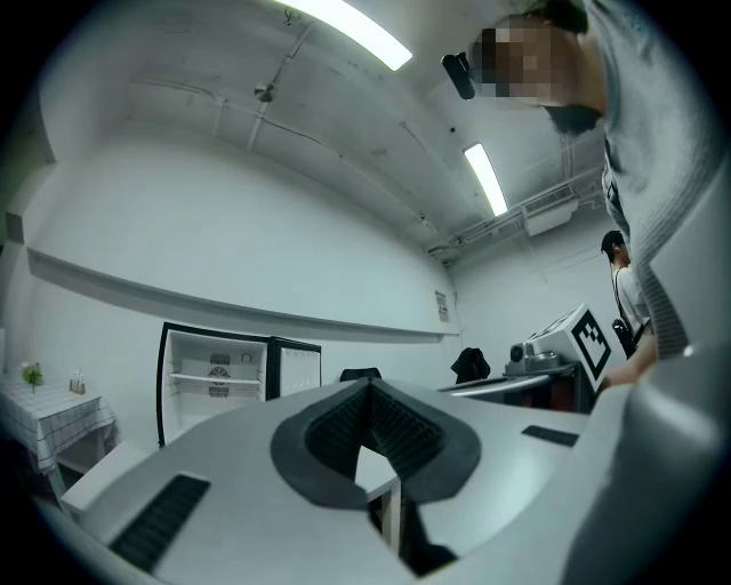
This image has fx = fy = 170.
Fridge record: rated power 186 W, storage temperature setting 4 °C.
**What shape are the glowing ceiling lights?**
They are long, narrow strips.

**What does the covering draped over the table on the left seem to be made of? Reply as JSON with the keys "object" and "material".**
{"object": "table covering", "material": "fabric"}

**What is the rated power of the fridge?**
186 W

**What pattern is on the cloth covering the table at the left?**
It has a checked pattern of dark lines on a pale background.

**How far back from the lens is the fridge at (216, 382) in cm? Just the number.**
56

